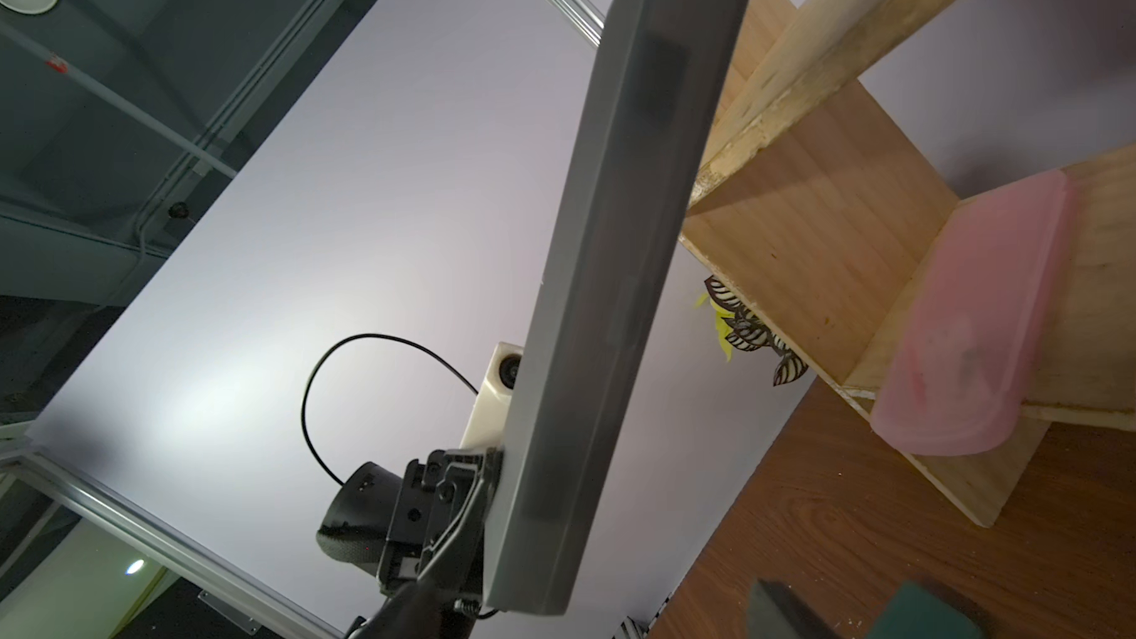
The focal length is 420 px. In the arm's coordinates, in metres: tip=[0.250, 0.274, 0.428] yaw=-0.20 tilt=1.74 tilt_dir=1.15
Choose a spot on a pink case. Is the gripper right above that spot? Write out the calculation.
Pink case: at (946, 408)
Going straight down, the gripper lands: below the image
Error right in the image ~ 0.133 m
Error up in the image ~ 0.159 m
Image right, in the arm's axes = (cos(yaw), sin(yaw)) = (cos(-0.20), sin(-0.20)) = (0.980, -0.199)
Image up, in the arm's axes = (-sin(yaw), cos(yaw)) = (0.199, 0.980)
Move = error right * image right + error up * image up = 0.133 * (0.980, -0.199) + 0.159 * (0.199, 0.980) = (0.162, 0.129) m
New position = tip + move = (0.250, 0.274) + (0.162, 0.129) = (0.412, 0.403) m
Length of the move = sqrt(0.162**2 + 0.129**2) = 0.207 m
Lined up (within 0.02 m)? 0.207 >= 0.02, so no
